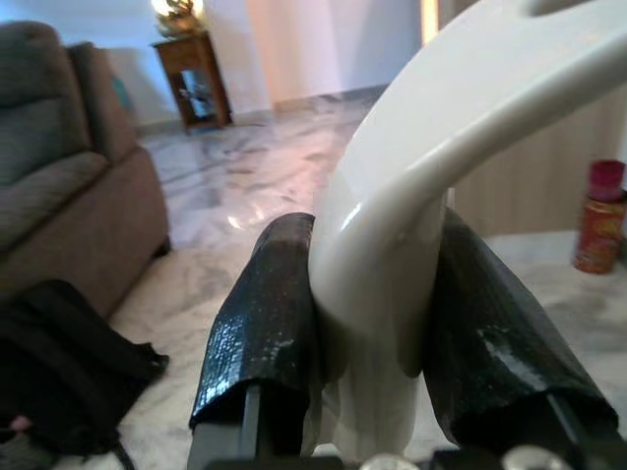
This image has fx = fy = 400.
Prompt: Say the depth of the spot at pixel (66, 439).
Response: It's roughly 0.942 m from the lens.

Prompt: Please tell me the depth of the spot at pixel (390, 400) as seen from the camera.
Response: 0.080 m from the camera.

Prompt: The spot at pixel (343, 414) and the spot at pixel (540, 44): which one is nearer to the camera?
Response: Looks like the spot at pixel (540, 44).

Prompt: Tell me the distance between the spot at pixel (583, 439) and the spot at pixel (374, 437).
Response: Roughly 0.040 m.

Prompt: From the spot at pixel (390, 400), how far is the spot at pixel (540, 44)?
Response: It's about 0.068 m.

Prompt: Which is the far one, the spot at pixel (583, 439) or the spot at pixel (374, 437)?
Response: The spot at pixel (374, 437) is farther.

